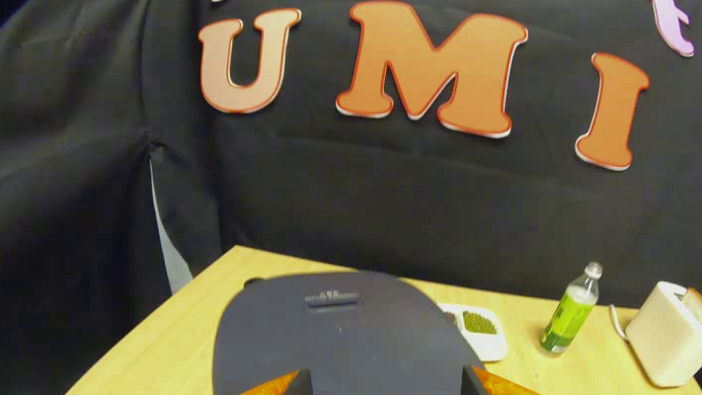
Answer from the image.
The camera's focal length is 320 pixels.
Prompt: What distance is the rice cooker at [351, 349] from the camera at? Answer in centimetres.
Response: 21.5cm

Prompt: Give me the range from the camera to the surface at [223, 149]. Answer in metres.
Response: 0.812m

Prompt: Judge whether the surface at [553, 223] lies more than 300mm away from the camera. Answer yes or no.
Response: Yes

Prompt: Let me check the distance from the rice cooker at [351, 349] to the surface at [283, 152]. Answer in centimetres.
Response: 61.1cm

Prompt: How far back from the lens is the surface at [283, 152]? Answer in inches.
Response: 29.4in

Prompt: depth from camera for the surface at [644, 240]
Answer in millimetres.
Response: 534mm

